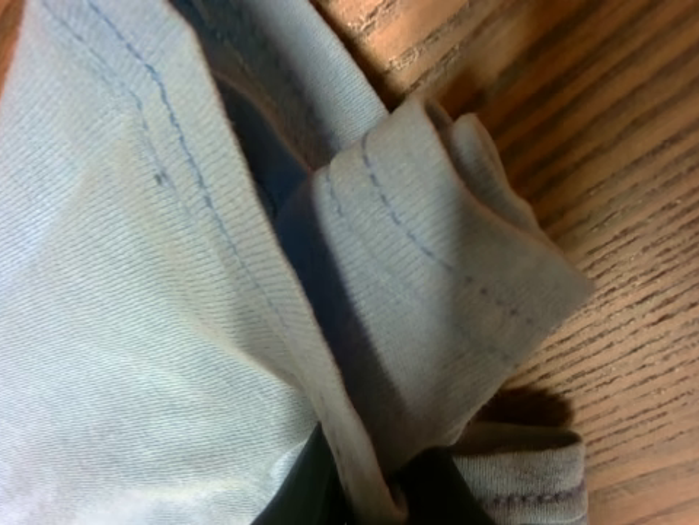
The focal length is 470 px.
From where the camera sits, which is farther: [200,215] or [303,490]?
[200,215]

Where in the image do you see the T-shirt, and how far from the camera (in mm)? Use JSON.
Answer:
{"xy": [130, 292], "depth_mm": 101}

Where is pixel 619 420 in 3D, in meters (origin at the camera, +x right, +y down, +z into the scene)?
(0.056, 0.033, 0.095)

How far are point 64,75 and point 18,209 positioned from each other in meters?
0.03

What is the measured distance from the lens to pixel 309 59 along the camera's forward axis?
0.248 ft

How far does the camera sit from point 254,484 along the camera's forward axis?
0.12 meters

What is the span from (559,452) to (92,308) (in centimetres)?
10.5

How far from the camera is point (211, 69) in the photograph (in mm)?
76

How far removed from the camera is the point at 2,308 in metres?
0.12

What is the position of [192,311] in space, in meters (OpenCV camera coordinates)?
(-0.032, 0.010, 0.098)

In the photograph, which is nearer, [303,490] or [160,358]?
[303,490]

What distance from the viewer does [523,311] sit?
3.25 inches

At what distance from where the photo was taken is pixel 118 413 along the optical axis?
12.0 centimetres

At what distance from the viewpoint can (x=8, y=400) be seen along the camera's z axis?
0.13m

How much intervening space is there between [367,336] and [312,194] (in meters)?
0.03

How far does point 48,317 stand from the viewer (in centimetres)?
11.2

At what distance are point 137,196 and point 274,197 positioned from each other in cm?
2.7

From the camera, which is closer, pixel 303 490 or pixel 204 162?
pixel 303 490
